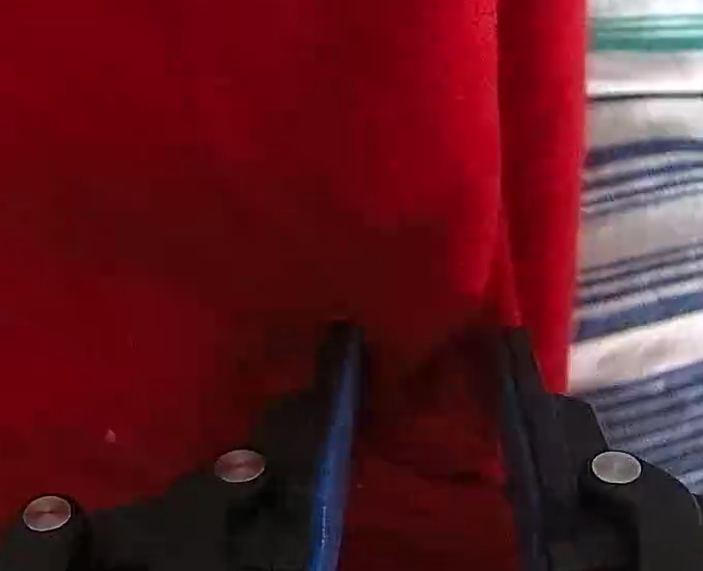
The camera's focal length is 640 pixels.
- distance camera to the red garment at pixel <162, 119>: 10.9 cm
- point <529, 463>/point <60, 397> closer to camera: point <529, 463>
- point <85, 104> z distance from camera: 10.9 cm
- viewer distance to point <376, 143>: 10.2 cm
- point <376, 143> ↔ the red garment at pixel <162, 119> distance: 3.9 cm
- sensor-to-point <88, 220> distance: 11.5 cm
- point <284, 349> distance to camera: 11.9 cm
